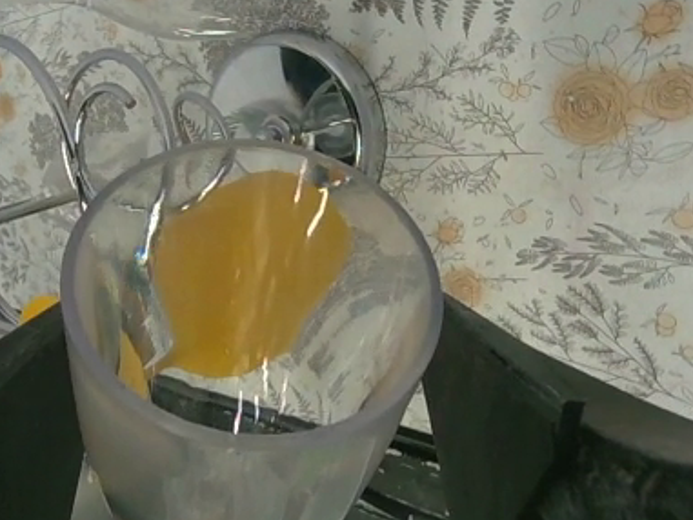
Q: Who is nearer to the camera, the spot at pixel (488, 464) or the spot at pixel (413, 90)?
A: the spot at pixel (488, 464)
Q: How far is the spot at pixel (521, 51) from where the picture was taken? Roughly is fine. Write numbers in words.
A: forty-two centimetres
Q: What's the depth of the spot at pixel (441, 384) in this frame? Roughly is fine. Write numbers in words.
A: thirteen centimetres
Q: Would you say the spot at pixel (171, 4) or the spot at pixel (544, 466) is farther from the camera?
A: the spot at pixel (171, 4)
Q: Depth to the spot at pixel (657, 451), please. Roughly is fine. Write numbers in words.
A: seven centimetres
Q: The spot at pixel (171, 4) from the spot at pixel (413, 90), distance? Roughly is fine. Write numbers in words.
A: twenty-two centimetres
